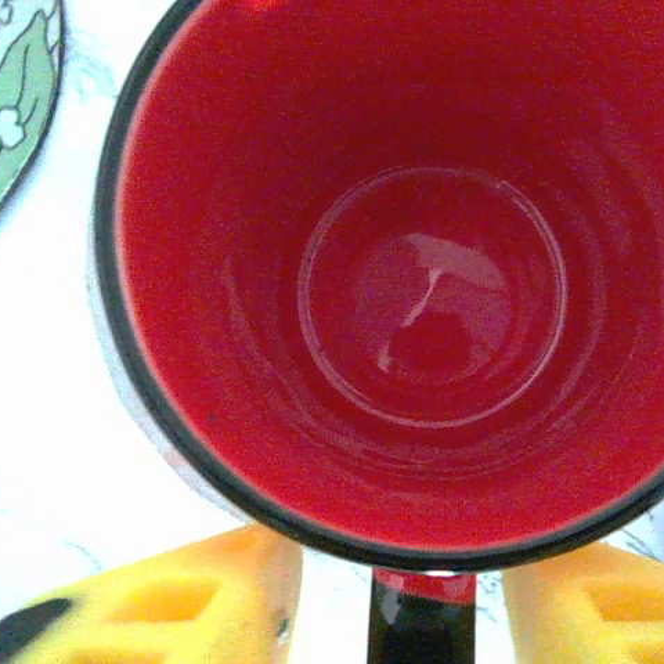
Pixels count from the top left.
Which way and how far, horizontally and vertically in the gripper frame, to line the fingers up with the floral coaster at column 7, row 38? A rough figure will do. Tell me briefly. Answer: Go 12 centimetres left and 9 centimetres up.
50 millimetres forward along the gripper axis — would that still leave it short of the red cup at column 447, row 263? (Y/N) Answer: Y
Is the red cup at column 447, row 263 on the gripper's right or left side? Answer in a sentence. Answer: The red cup at column 447, row 263 is positioned to the gripper's right.
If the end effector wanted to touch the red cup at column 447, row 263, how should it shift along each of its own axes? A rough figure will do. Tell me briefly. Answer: Shift 1 centimetre right, 3 centimetres up and 7 centimetres forward.
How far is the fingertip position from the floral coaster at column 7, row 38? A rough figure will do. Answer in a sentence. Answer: The distance from the fingertips to the floral coaster at column 7, row 38 is 19 centimetres.
